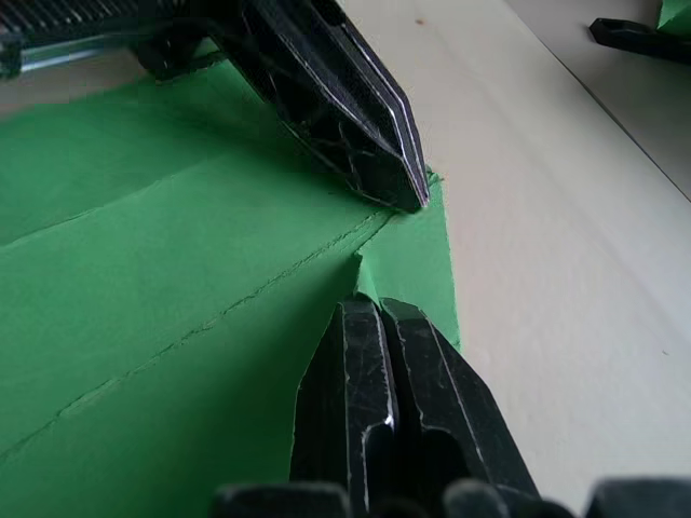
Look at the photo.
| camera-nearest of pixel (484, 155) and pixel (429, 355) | Pixel (429, 355). |
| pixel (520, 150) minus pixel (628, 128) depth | -3.1 centimeters. |
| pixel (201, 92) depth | 12.8 centimeters. |
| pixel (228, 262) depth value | 10.5 centimeters. |
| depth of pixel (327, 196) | 12.2 centimeters. |
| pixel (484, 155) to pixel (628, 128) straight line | 8.9 centimeters. |
